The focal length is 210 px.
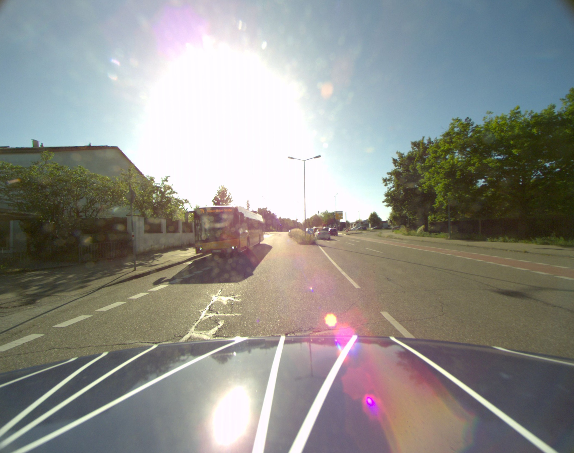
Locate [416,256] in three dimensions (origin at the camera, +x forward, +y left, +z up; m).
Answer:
(11.35, -6.83, -1.62)

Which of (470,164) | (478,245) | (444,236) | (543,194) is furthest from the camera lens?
(444,236)

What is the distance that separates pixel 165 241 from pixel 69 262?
5.75m

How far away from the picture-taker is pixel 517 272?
7.60 metres

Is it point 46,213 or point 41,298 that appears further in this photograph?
point 46,213

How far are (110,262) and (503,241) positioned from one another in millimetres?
27340

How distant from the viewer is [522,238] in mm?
17171

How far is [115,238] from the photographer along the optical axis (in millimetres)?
11533

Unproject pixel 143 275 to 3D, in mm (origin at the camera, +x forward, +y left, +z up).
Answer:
(7771, 5337, -1836)

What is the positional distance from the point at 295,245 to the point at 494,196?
21.3 metres

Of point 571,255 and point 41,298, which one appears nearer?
point 41,298

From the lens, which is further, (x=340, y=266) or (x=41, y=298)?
(x=340, y=266)

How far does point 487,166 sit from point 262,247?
1853 centimetres

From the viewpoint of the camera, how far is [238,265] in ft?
33.1

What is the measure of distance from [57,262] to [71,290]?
19.3 ft

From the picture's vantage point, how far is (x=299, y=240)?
20225mm

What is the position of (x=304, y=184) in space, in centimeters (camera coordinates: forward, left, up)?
(2184, -181, 429)

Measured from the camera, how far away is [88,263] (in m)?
9.46

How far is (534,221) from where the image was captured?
58.8 ft

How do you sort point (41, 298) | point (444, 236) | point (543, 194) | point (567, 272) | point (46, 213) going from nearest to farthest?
1. point (41, 298)
2. point (567, 272)
3. point (46, 213)
4. point (543, 194)
5. point (444, 236)

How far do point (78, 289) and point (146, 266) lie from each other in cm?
352

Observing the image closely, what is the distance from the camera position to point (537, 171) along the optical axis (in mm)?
16737

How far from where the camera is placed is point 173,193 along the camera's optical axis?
50.5 ft
